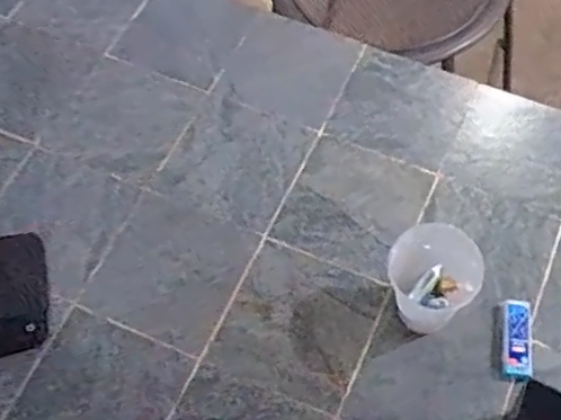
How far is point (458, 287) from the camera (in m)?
0.675
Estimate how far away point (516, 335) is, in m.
0.706
